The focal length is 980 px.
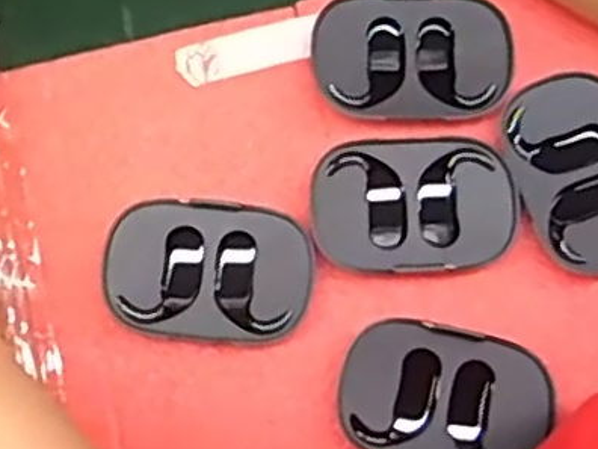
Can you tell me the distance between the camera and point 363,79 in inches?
17.04

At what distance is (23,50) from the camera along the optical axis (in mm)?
451

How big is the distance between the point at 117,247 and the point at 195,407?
7.6cm

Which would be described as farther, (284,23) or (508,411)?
(284,23)

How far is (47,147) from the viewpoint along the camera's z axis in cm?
43.8

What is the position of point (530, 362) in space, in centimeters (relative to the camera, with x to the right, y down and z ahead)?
(9.6, 5.7, 41.0)

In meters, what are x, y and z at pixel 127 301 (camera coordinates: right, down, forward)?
(-0.073, 0.033, 0.414)

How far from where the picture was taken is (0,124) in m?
0.433

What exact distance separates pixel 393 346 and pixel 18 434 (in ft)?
0.612

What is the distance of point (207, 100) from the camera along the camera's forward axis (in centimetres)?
44.4

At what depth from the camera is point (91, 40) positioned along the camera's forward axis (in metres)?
0.457

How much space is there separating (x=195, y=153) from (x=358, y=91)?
3.08 inches

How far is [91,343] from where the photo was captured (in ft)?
1.384

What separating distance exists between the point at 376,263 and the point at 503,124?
0.278 feet

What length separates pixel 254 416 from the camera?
419 mm

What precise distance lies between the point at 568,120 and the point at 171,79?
17.8cm

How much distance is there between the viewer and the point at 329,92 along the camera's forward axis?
16.99 inches

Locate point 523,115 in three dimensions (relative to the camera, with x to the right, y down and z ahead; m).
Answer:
(0.099, -0.048, 0.431)

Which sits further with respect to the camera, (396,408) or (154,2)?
(154,2)

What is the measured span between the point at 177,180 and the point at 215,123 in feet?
0.105
